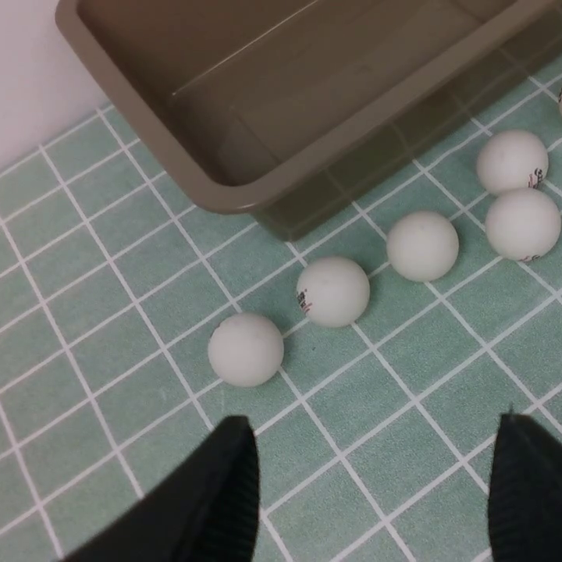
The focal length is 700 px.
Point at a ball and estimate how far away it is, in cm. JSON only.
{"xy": [422, 239], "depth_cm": 37.6}
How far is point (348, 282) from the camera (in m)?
0.372
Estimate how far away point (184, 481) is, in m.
0.092
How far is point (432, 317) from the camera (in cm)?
38.9
